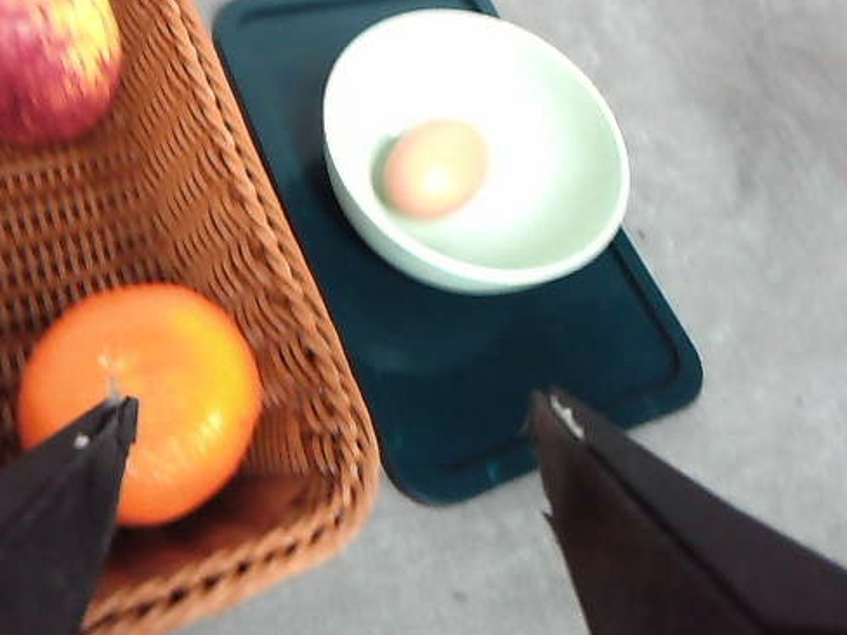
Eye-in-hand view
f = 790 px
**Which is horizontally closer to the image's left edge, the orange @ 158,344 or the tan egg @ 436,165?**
the orange

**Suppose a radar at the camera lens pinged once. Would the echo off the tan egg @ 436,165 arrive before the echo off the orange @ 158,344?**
no

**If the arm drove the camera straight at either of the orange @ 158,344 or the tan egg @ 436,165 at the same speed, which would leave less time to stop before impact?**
the orange

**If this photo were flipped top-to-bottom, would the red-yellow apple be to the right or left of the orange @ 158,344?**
left

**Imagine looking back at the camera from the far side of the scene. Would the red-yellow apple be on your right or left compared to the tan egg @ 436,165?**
right

